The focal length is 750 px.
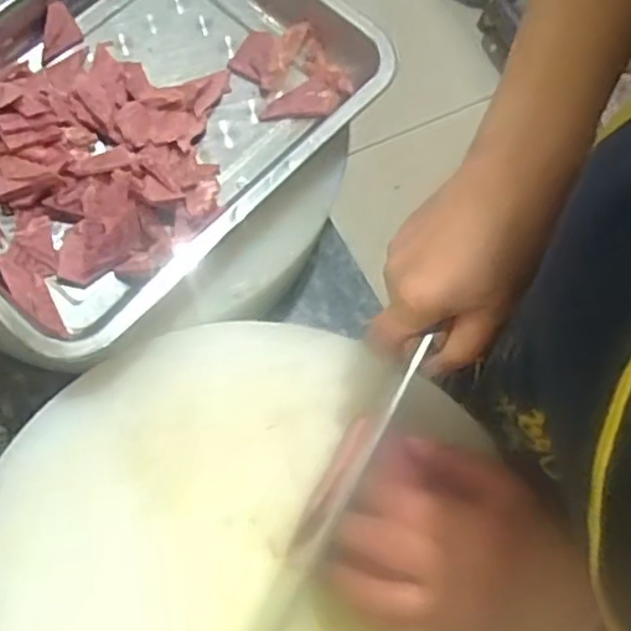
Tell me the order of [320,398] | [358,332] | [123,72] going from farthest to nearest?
[358,332]
[123,72]
[320,398]

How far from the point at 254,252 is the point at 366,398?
123mm

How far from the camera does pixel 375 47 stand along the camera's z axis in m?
0.557

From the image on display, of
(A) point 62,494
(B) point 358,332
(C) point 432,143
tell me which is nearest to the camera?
(A) point 62,494

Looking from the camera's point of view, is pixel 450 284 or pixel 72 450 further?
pixel 72 450

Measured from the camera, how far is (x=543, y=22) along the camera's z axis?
14.88 inches

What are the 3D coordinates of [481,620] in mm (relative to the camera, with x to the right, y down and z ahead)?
(84, 158, 422)

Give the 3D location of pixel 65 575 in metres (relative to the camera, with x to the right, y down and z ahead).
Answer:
(-0.150, 0.154, 0.444)

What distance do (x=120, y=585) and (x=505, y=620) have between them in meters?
0.215

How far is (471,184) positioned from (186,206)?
7.96 inches

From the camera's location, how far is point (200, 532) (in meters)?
0.468

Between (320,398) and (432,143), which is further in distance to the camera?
(432,143)

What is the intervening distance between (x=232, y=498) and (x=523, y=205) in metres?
0.245

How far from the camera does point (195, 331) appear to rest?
50.3 centimetres

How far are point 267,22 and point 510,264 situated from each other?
0.305 metres

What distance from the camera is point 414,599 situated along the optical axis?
1.355 ft

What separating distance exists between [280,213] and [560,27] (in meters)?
0.216

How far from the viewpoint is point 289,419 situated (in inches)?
19.53

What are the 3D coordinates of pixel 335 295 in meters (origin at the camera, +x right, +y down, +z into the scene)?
(0.015, -0.018, 0.637)

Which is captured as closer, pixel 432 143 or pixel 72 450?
pixel 72 450

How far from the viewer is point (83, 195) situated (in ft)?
1.648

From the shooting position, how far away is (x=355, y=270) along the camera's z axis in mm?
647

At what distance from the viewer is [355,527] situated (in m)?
0.415
